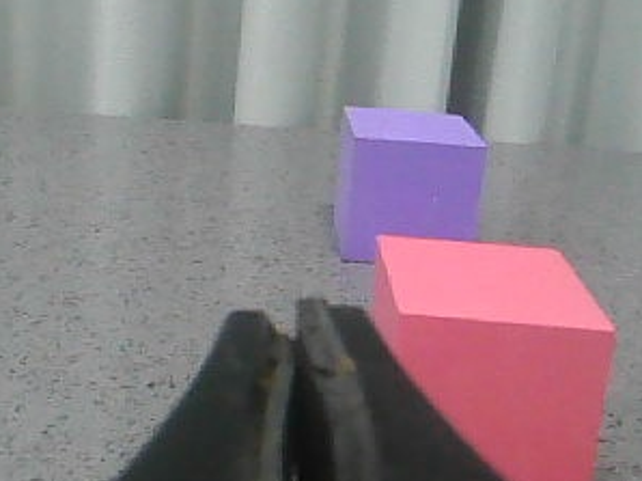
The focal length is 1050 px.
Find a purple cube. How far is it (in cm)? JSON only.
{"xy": [408, 184], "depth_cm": 47.8}
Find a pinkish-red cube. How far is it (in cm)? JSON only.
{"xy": [503, 363], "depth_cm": 29.1}
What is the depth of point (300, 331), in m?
0.119
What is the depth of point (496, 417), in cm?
29.5
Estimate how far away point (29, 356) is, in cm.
37.2
